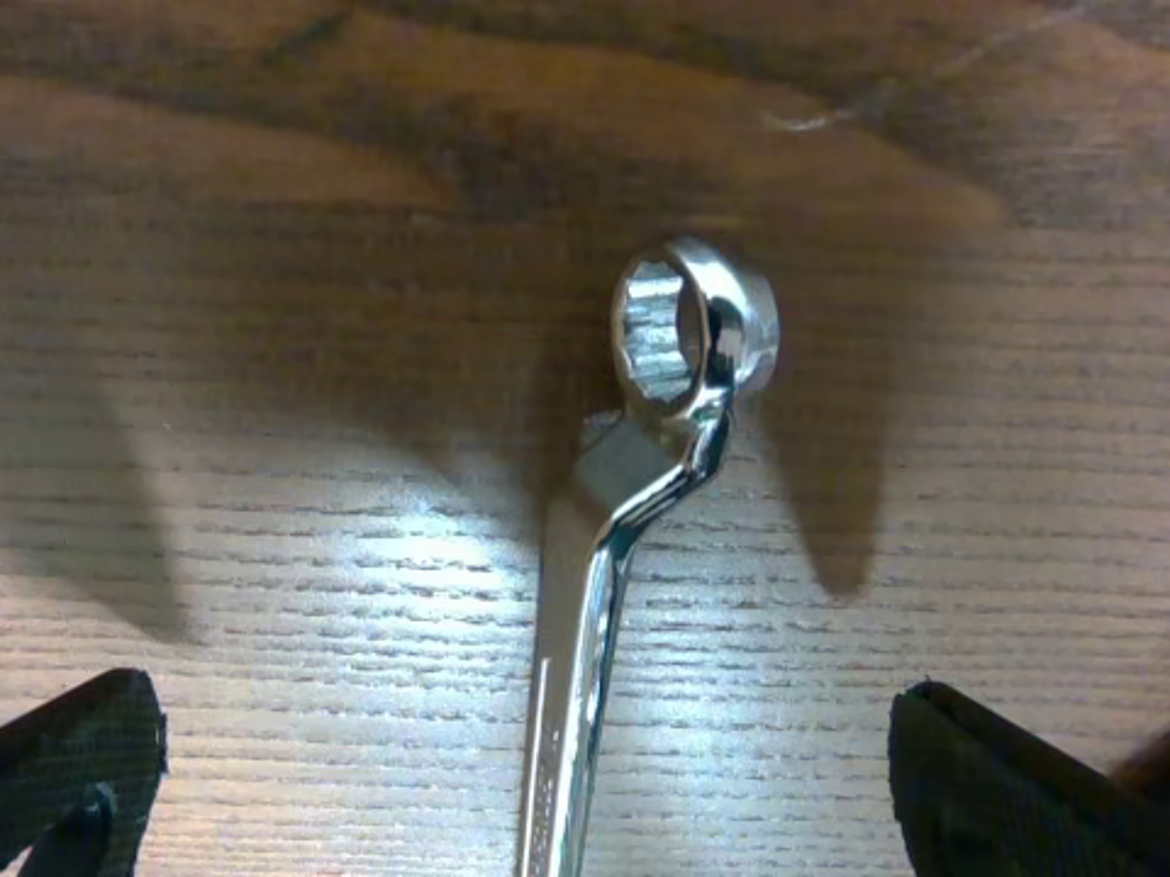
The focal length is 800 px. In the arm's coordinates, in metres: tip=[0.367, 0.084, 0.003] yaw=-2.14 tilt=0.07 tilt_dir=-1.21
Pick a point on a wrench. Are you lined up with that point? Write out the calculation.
Wrench: pixel (595, 585)
Going straight down, the gripper lands at: (518, 643)
Gap right in the image ≈ 0.010 m
Gap up in the image ≈ 0.011 m
Image right, in the arm's axes = (cos(yaw), sin(yaw)) = (cos(-2.14), sin(-2.14)) = (-0.539, -0.842)
Image up, in the arm's axes = (-sin(yaw), cos(yaw)) = (0.842, -0.539)
Move = gap right · image right + gap up · image up = 0.010 · (-0.539, -0.842) + 0.011 · (0.842, -0.539) = (0.004, -0.014) m
New position = tip + move = (0.367, 0.084) + (0.004, -0.014) = (0.371, 0.070) m
Length of the move = √(0.004² + (-0.014)²) = 0.015 m
Lined up (within 0.02 m)? 0.015 < 0.02, so yes
